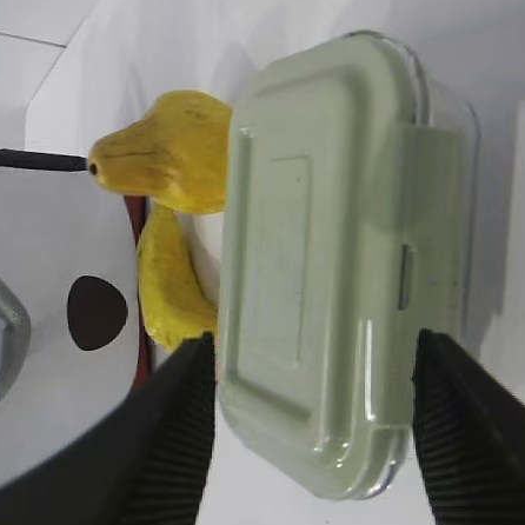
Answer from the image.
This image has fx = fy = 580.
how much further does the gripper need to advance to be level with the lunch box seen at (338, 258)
2.1 inches.

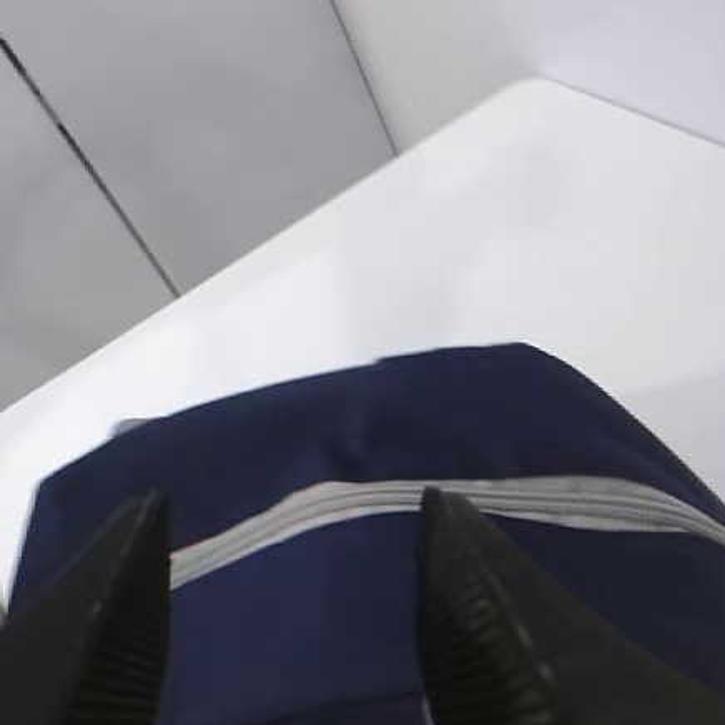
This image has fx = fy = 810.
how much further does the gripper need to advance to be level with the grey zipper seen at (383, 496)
3.4 inches.

